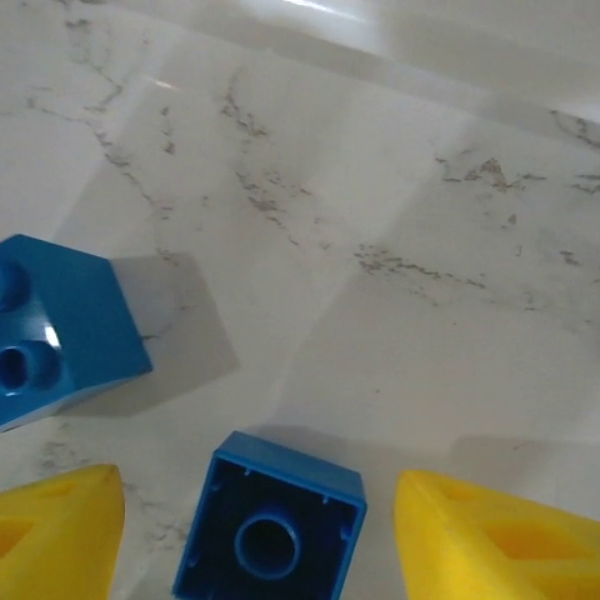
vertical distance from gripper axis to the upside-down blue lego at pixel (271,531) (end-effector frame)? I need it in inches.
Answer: 0.5 inches down
